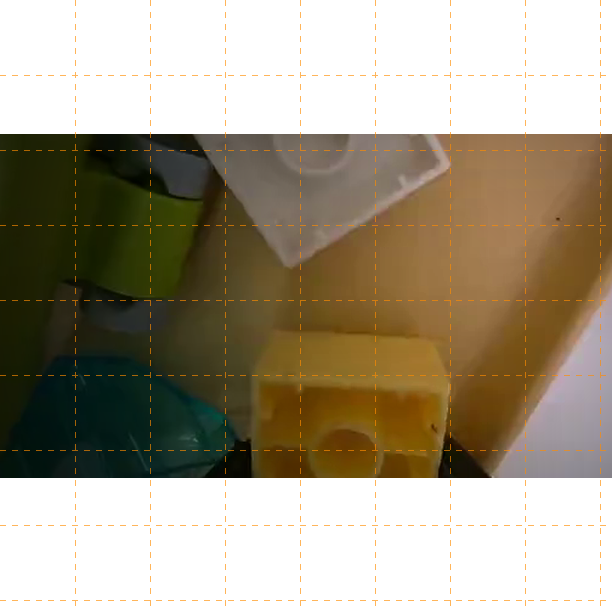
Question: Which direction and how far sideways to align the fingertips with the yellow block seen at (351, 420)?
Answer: Right 0.1 centimetres.

